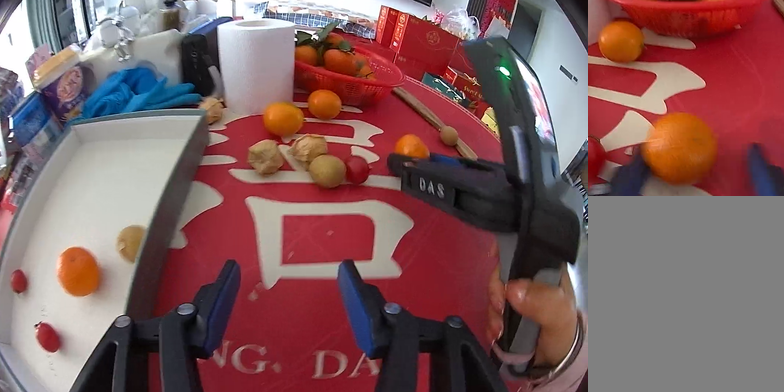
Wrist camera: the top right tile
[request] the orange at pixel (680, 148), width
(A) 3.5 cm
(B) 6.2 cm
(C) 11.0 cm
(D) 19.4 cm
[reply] A
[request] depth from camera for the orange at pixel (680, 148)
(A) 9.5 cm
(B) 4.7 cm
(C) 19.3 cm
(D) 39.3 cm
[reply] A
